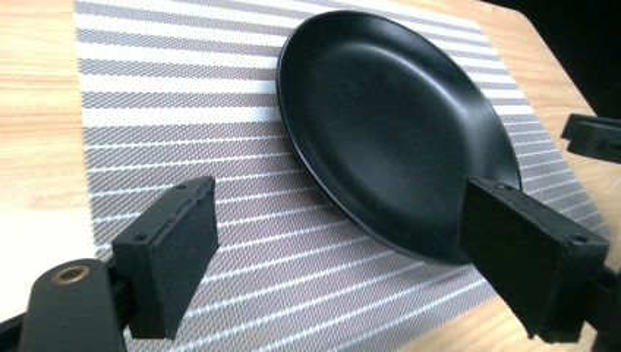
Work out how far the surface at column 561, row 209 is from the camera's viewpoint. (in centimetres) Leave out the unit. 31.9
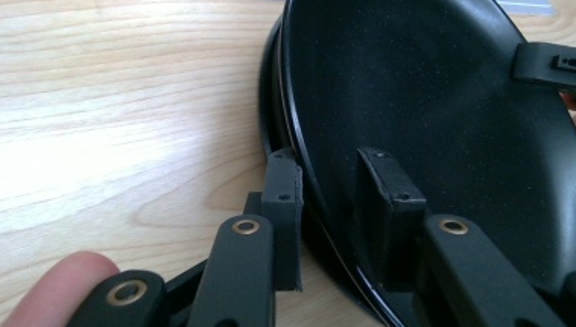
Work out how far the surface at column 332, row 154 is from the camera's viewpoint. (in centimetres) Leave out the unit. 12.2
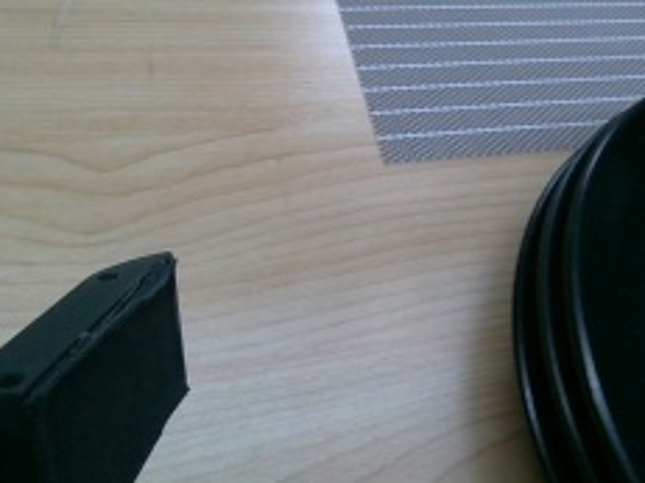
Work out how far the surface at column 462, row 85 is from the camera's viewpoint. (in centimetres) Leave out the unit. 24.1
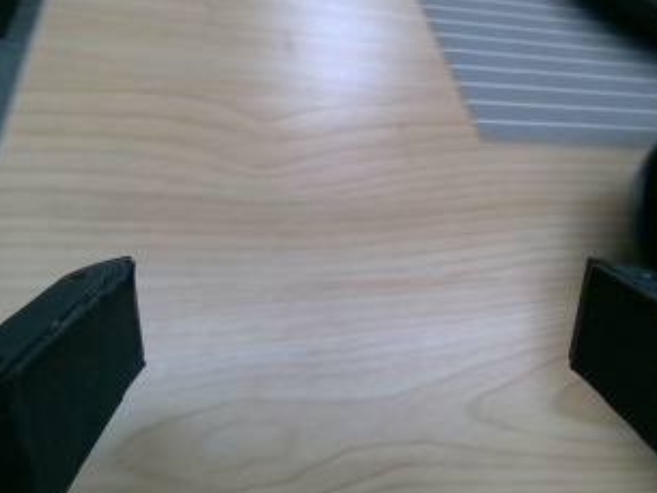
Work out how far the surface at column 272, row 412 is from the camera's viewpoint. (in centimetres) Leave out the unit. 12.7
